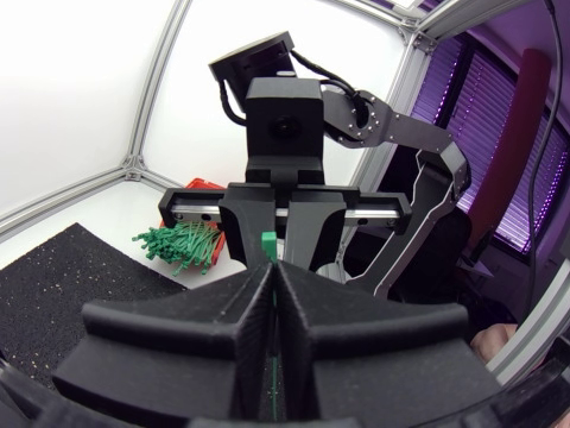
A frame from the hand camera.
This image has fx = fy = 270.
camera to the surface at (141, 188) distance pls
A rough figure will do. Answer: 79 cm
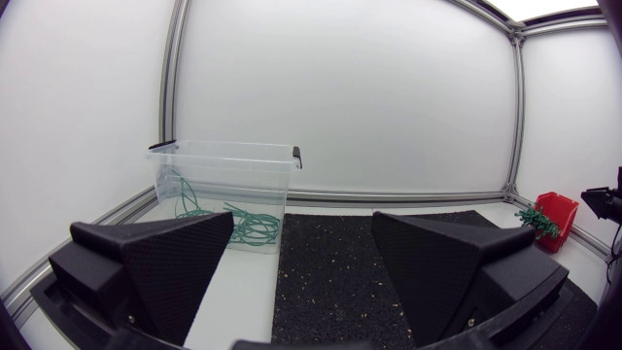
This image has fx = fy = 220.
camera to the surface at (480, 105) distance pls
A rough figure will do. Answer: 61 cm
